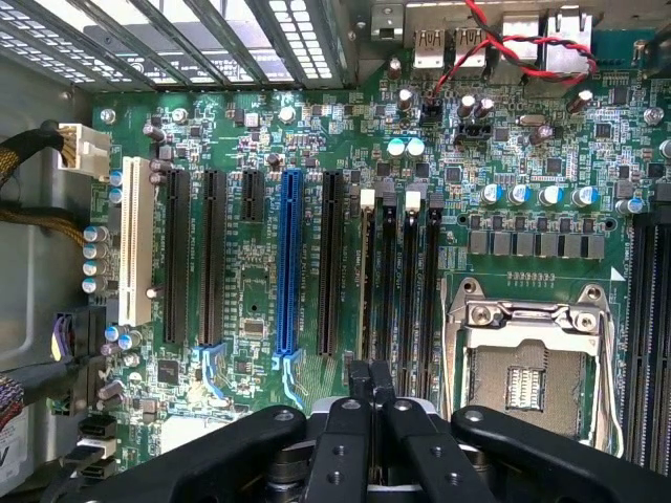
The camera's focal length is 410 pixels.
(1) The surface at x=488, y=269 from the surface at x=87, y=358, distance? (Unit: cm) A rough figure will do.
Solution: About 20 centimetres
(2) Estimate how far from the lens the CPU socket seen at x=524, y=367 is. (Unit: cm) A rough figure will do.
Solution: About 19 centimetres
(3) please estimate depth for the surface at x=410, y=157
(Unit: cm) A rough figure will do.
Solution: About 20 centimetres
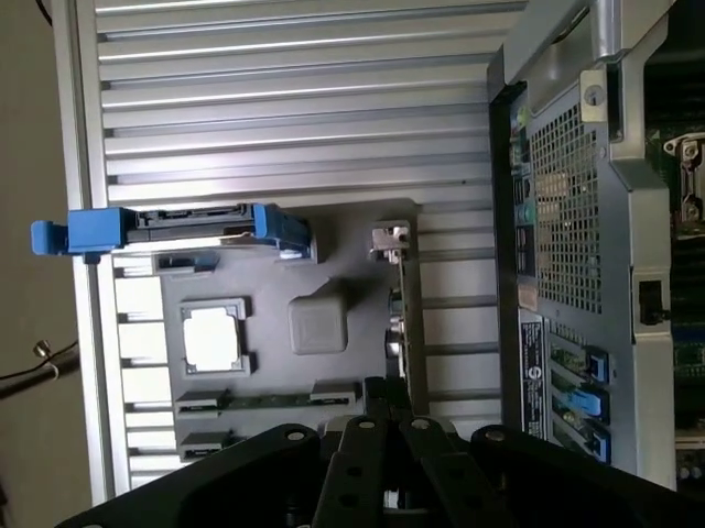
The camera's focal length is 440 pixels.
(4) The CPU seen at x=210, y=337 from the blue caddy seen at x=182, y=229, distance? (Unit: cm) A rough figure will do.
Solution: About 16 centimetres
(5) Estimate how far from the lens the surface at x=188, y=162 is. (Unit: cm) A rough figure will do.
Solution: About 37 centimetres
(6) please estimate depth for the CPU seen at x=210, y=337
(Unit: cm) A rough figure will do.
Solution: About 35 centimetres
